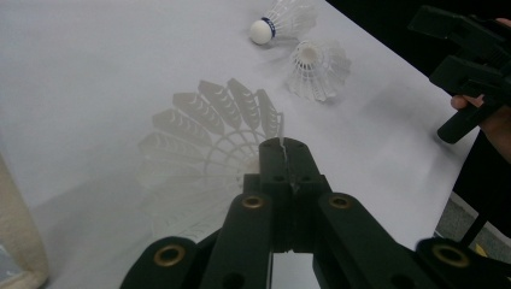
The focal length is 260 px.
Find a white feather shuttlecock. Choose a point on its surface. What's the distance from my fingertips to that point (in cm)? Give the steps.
Where the fingertips would meet: pixel (278, 162), depth ≈ 11.4 cm
White feather shuttlecock: pixel (199, 151), depth ≈ 16.1 cm
Forward = object depth - fingertip depth = 16.1 - 11.4 = 4.7 cm
Right of the fingertips ≈ -4.4 cm
Down from the fingertips ≈ -0.4 cm
Distance = sqrt(forward^2 + right^2 + down^2) = sqrt(4.7^2 + (-4.4)^2 + (-0.4)^2) = 6.5 cm
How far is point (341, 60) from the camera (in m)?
0.258
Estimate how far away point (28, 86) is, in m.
0.171
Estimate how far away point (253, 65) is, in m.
0.275
